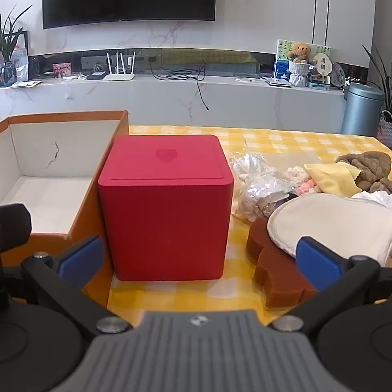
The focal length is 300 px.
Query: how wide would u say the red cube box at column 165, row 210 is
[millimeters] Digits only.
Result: 110
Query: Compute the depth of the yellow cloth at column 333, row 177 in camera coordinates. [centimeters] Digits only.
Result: 39.9
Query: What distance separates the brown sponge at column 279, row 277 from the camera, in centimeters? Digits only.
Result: 25.6
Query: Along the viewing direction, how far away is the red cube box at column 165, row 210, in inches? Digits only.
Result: 9.8
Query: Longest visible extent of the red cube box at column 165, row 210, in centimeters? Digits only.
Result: 15.5
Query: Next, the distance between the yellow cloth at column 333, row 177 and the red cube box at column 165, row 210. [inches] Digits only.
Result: 10.4
